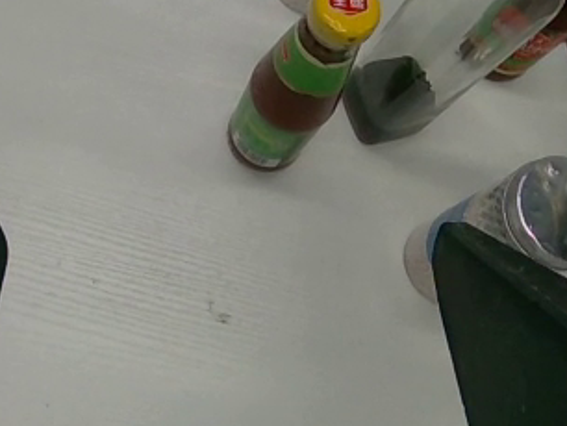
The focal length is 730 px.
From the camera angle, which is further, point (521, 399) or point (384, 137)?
point (384, 137)

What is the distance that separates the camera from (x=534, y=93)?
0.559 metres

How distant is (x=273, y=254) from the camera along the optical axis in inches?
18.95

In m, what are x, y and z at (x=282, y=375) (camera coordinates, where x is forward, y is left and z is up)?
(0.464, 0.001, -0.101)

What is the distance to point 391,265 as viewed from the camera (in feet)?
1.634

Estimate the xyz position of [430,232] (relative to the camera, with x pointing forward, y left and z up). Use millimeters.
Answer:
(468, -93, -11)

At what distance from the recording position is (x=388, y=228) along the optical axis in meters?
0.504

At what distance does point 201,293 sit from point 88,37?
0.192 meters

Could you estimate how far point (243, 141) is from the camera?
0.459 meters

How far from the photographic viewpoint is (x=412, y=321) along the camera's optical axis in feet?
1.615

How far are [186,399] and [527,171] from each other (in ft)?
0.783

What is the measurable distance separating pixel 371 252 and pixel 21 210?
231mm

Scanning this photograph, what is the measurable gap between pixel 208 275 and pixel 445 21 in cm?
21.4

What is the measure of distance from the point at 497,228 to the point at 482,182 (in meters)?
0.155

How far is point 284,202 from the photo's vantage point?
0.491 metres

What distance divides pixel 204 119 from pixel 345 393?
20.2 cm

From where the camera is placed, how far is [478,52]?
380 mm

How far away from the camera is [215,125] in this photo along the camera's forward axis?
1.618 feet

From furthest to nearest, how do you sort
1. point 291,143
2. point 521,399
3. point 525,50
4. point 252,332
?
point 525,50 → point 252,332 → point 291,143 → point 521,399

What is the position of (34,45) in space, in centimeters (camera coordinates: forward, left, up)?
(47.8, 17.0, 11.4)

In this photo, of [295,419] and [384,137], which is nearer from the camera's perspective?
[295,419]

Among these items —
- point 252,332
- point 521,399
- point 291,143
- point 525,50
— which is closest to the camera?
point 521,399
